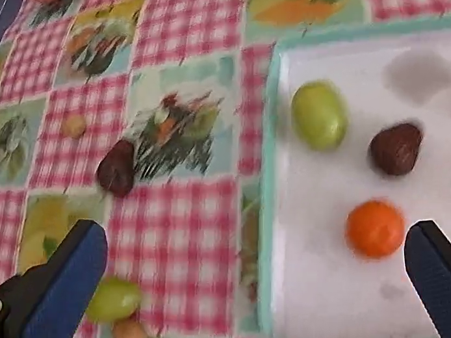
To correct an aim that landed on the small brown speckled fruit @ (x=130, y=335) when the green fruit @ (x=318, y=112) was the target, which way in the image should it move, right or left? right
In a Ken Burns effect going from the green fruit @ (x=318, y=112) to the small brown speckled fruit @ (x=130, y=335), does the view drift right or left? left
